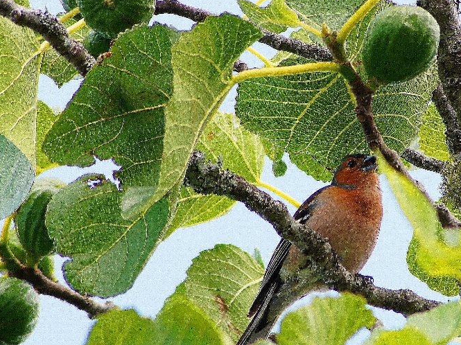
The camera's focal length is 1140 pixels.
Longest visible extent of the small unripe fig at (x=36, y=219)? Tell me briefly. -> Maybe 0.056 m.
Guess how far the small unripe fig at (x=36, y=219) is from the lens. Tell me briefly. -> Depth: 0.726 m.
Next, the distance between the small unripe fig at (x=36, y=219) and the tree branch at (x=299, y=236). Tell me briefly. -> 0.190 m
